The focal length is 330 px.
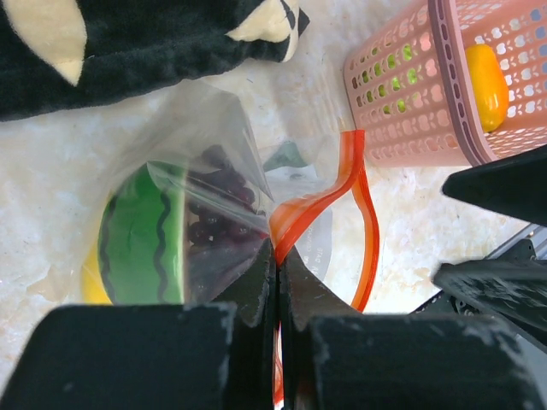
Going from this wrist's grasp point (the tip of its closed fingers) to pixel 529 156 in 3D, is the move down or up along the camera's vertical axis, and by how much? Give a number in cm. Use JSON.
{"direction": "up", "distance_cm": 4.3}

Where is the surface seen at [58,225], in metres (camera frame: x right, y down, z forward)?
(-0.198, 0.018, 0.298)

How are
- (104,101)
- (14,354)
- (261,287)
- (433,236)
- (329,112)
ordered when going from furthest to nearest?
(433,236)
(329,112)
(14,354)
(104,101)
(261,287)

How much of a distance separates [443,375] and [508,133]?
1.701 feet

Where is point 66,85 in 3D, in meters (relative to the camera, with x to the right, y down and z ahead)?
(-0.150, -0.085, 0.234)

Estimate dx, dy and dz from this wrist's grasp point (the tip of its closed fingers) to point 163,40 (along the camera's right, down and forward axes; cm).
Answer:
(-8.8, -14.5, 10.3)

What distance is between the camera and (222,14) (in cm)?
25.6

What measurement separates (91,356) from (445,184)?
19.0 centimetres

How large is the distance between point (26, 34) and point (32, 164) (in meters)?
0.130

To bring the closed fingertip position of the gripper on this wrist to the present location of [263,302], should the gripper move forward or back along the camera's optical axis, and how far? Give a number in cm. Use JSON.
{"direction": "back", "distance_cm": 6.9}

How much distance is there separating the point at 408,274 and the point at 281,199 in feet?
0.730

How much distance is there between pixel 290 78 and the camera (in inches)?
15.29

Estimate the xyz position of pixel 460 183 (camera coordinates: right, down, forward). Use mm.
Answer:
(98, -12, 177)

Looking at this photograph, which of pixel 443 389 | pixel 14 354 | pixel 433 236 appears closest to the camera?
pixel 443 389

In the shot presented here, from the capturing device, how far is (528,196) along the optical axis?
0.169m

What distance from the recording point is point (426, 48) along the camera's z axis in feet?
0.934

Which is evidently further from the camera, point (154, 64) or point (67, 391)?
point (154, 64)

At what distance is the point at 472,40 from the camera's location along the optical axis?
480mm

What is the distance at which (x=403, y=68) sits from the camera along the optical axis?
0.316m

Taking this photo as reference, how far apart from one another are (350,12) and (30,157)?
1.291ft

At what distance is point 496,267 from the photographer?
0.417ft

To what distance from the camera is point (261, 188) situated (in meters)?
0.364

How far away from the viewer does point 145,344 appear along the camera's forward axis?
1.26 inches

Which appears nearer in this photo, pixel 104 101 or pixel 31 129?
pixel 104 101

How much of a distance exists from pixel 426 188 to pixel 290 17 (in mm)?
299

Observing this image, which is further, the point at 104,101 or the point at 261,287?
the point at 104,101

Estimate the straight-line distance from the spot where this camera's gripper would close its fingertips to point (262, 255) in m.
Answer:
0.028
